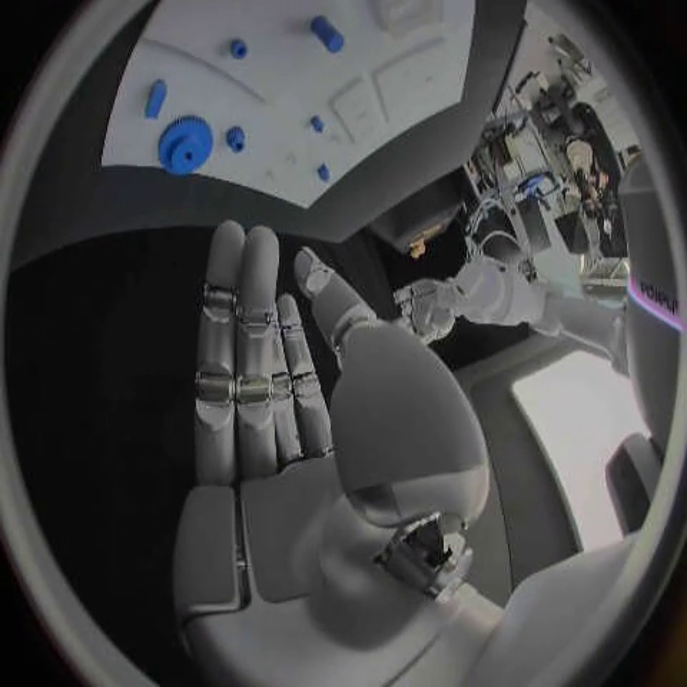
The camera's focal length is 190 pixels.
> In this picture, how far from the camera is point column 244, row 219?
31.8 centimetres, roughly.
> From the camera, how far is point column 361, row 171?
36.4 centimetres from the camera.
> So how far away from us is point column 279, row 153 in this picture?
I'd say 22.1 centimetres.
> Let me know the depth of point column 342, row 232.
About 67.9 centimetres from the camera.
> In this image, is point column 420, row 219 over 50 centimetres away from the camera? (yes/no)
yes
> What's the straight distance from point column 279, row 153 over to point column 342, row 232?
My estimate is 48.3 centimetres.
